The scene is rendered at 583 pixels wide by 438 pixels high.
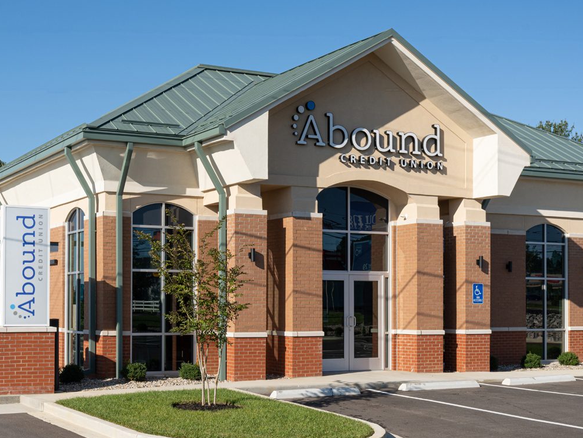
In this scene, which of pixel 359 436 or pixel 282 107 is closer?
pixel 359 436

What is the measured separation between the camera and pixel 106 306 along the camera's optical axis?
18547 millimetres

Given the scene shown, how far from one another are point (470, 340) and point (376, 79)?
21.5 ft

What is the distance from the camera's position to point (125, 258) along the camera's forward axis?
18.9m

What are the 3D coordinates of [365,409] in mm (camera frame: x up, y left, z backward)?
(-3270, -1268, -15408)

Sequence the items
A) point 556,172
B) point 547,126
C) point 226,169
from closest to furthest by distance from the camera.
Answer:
1. point 226,169
2. point 556,172
3. point 547,126

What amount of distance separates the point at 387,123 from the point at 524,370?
725cm

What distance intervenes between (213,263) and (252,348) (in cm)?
343

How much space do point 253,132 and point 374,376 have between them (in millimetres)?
6103

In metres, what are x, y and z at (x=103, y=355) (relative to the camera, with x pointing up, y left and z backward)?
(-2.88, 3.97, -18.55)

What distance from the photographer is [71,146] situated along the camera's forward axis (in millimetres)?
18536

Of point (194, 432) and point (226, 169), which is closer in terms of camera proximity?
point (194, 432)

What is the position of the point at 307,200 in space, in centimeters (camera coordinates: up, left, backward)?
(40, -33, -1957)

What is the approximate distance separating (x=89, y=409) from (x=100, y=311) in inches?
196

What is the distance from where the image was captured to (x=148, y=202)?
1939 centimetres

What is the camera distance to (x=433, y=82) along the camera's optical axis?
20.9 meters

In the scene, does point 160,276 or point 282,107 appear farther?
point 282,107

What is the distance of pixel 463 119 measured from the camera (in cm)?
2164

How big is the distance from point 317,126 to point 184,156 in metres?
3.00

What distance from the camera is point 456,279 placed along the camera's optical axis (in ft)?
71.9

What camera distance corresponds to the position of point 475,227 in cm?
2195

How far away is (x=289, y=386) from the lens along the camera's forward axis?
697 inches

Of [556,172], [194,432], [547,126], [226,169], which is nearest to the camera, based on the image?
[194,432]
